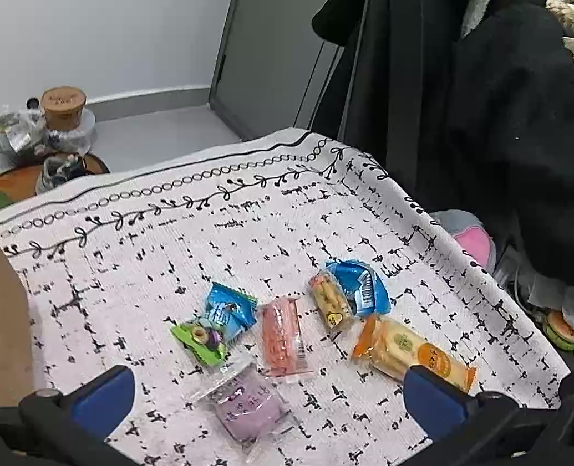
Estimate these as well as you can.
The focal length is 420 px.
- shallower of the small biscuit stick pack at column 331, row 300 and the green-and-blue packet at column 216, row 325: The green-and-blue packet
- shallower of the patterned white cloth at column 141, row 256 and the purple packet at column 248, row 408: The purple packet
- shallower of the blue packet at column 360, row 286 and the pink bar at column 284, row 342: The pink bar
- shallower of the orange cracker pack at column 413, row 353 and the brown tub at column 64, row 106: The orange cracker pack
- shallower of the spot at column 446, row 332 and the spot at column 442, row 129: The spot at column 446, row 332
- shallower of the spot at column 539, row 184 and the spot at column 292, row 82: The spot at column 539, row 184
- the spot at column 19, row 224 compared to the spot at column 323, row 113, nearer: The spot at column 19, row 224
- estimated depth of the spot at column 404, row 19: 346 mm
